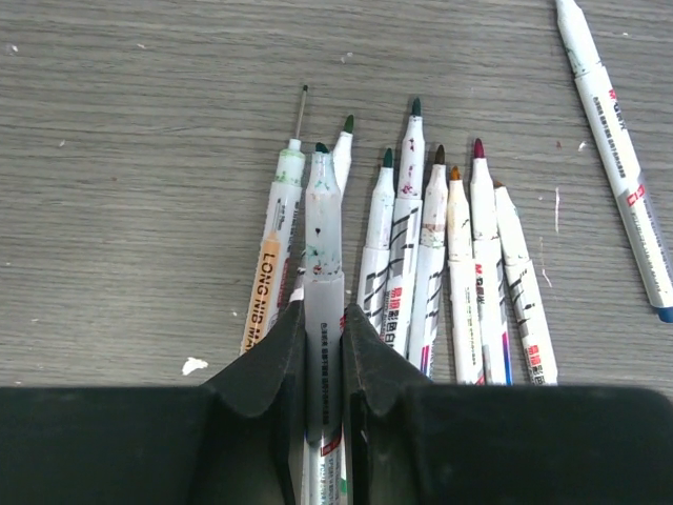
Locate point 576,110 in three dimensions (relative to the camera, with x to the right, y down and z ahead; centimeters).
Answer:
(8.9, -5.2, 16.8)

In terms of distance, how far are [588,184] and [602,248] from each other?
0.026 meters

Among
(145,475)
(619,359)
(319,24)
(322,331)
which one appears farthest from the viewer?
(619,359)

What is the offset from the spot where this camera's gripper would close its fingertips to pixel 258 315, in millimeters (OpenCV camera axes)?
(-24, 3, 14)

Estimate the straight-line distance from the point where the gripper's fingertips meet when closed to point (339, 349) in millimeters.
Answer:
29

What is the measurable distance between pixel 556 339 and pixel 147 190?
0.168 meters

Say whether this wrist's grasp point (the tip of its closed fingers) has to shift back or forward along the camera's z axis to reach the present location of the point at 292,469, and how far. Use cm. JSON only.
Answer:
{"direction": "back", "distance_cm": 6.4}

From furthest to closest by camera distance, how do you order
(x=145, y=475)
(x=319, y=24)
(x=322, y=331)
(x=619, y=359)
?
(x=619, y=359), (x=319, y=24), (x=322, y=331), (x=145, y=475)

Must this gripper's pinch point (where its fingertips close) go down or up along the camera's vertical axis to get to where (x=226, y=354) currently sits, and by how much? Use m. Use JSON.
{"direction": "down", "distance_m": 0.020}

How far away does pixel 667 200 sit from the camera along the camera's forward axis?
17.4cm

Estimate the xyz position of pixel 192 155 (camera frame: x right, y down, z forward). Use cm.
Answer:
(-5.2, -3.5, 16.5)

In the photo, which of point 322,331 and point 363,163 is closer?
point 322,331

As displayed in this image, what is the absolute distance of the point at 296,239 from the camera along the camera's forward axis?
16.8 centimetres

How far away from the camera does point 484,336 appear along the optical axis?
0.563 feet

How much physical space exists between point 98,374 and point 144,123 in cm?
9.8

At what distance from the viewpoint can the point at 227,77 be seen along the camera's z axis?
0.531 feet

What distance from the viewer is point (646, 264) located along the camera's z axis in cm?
17.2

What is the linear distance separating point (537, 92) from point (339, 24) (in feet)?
0.249

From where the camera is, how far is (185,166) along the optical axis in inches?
6.53

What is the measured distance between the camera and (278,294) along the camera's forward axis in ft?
0.539

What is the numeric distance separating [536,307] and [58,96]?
191 mm

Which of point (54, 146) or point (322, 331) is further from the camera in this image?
point (54, 146)

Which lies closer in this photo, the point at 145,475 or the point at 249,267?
the point at 145,475

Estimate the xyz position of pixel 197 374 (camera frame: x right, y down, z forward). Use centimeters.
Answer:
(-5.5, 4.8, 17.8)

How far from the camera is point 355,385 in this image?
0.265 ft

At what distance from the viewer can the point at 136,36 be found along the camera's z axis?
159 millimetres
